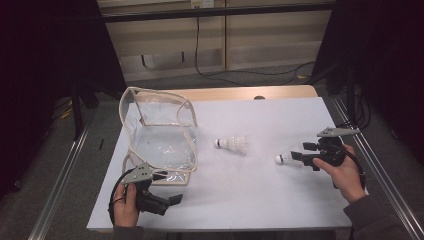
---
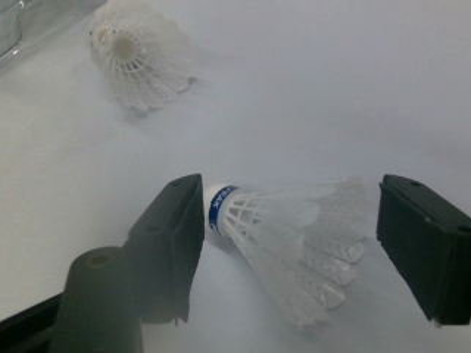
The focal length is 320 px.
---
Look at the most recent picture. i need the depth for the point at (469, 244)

Approx. 6.3 centimeters

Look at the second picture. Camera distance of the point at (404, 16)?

Approx. 23.6 centimeters

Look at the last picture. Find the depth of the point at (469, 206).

Approx. 14.7 centimeters

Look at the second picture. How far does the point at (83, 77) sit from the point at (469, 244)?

Approx. 29.8 centimeters

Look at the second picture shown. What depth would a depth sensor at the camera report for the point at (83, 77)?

Approx. 28.1 centimeters

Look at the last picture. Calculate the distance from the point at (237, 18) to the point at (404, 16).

Approx. 13.7 centimeters

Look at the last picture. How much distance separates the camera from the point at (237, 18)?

Approx. 28.3 centimeters

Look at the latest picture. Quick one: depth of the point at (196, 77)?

Approx. 24.9 centimeters

